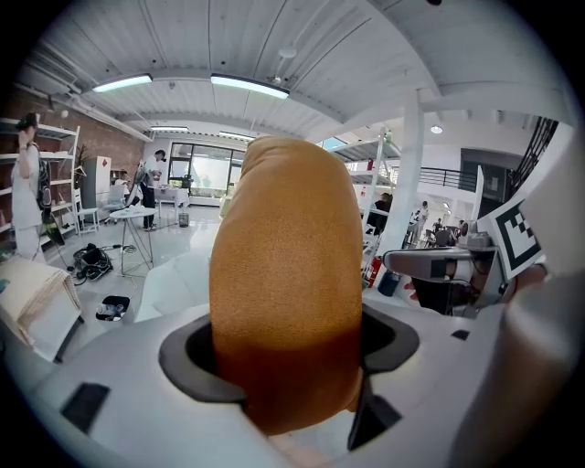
| distance from camera to the pillow located at [283, 266] | 0.08 metres. |
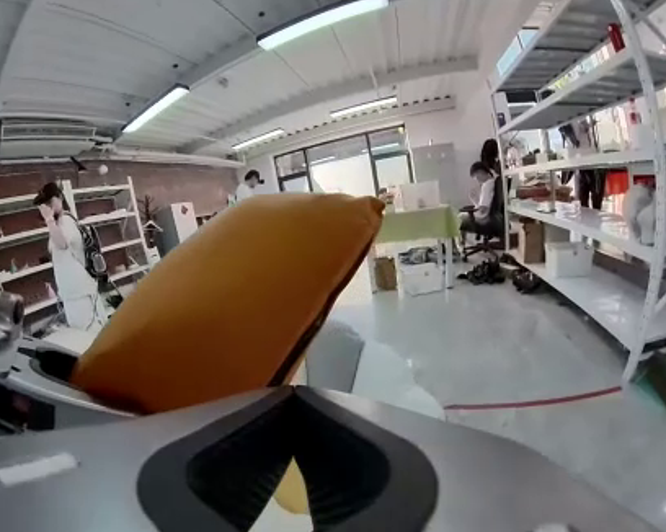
| distance from camera to the point at [248, 116] | 4.01 metres. |
